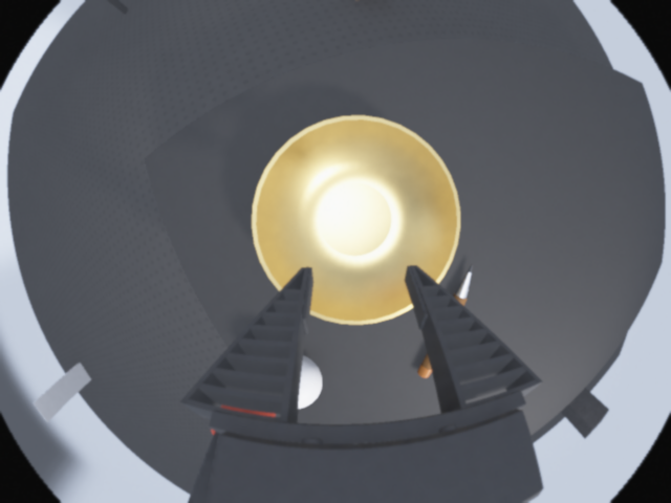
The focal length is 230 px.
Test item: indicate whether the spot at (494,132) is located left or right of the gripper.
right

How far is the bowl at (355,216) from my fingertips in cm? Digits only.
8.9

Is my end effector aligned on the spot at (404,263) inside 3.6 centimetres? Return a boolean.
False

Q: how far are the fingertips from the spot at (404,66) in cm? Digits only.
20.5

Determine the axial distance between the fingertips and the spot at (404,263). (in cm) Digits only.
6.4

